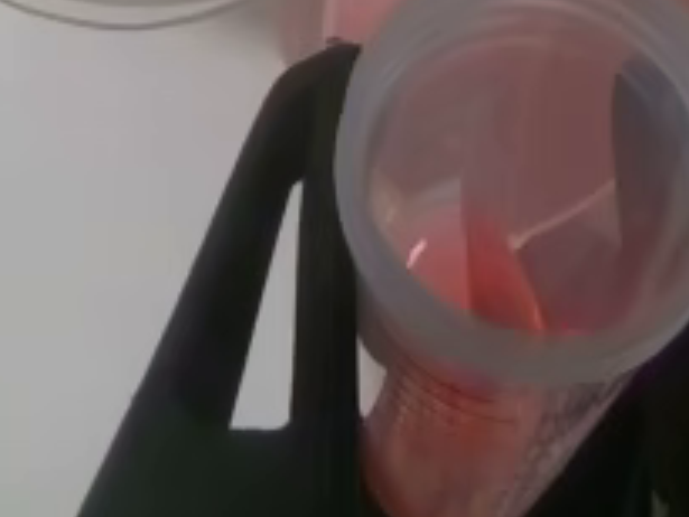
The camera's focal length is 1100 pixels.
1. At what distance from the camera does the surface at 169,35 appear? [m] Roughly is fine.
About 0.27 metres.
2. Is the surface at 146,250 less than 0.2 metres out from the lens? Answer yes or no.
no
